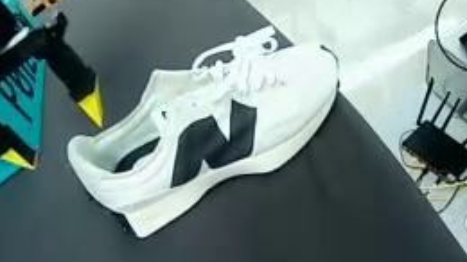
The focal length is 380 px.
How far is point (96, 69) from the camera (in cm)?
59.5
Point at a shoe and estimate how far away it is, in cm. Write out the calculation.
Location: (220, 121)
Opposite edges: (182, 71), (236, 175)
Apparent size = √((236 - 182)² + (175 - 71)²) = 117 px
Actual size ≈ 11.6 cm
Distance = focal length · actual size / apparent size = 380 · 11.6 / 117 = 37.7 cm
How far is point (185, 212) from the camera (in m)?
0.390
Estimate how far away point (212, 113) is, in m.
0.343
